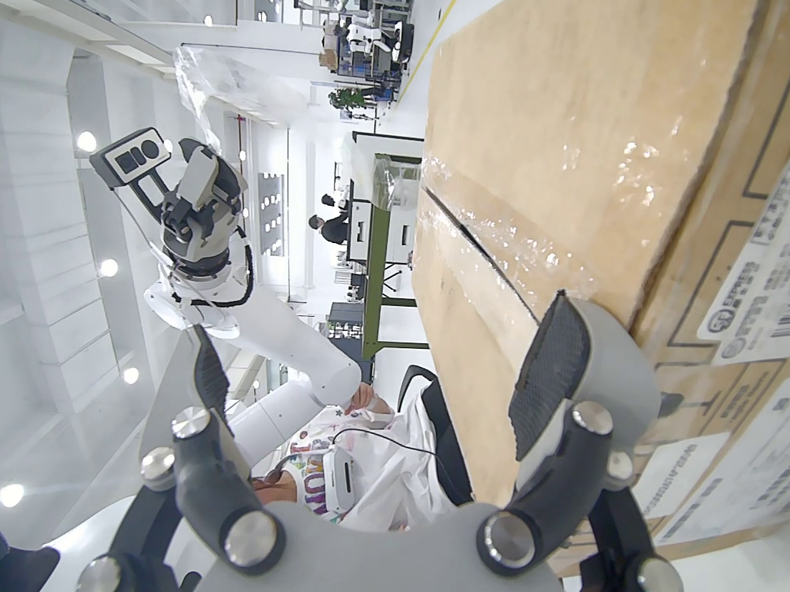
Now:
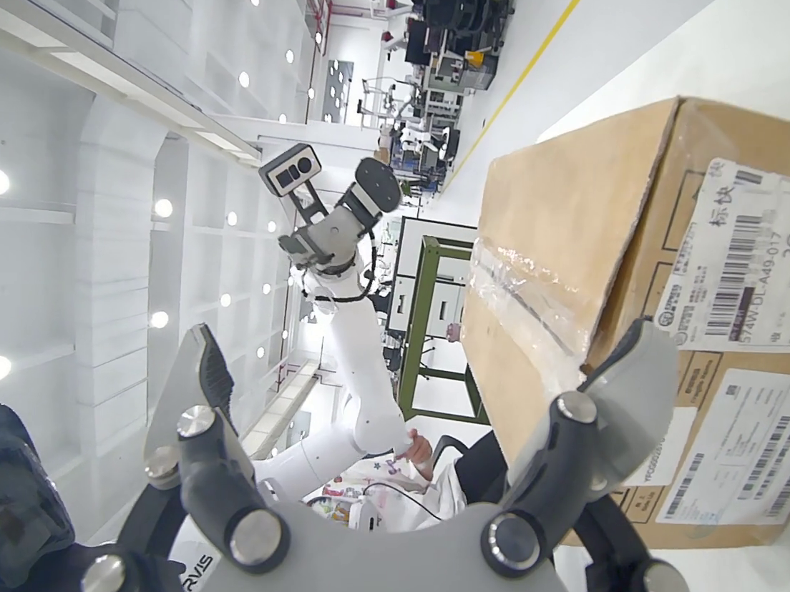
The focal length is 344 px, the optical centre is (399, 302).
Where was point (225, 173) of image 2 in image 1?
[149, 92]
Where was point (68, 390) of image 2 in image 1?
[27, 352]
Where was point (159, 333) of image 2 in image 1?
[112, 282]
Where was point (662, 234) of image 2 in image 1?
[746, 167]
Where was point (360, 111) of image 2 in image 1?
[297, 5]
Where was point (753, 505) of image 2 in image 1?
[763, 511]
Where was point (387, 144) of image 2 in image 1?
[333, 45]
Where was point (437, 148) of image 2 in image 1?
[390, 47]
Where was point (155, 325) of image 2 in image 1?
[105, 274]
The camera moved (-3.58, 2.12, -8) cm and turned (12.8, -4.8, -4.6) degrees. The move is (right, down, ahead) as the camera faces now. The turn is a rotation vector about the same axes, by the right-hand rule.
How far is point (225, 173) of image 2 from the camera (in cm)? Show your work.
Match in image 1: (149, 92)
Lens distortion: too large to triangulate
Depth by eye ≈ 594.1 cm
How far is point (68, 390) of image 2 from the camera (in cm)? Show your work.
Match in image 1: (27, 352)
Lens distortion: too large to triangulate
Depth by eye ≈ 388.6 cm
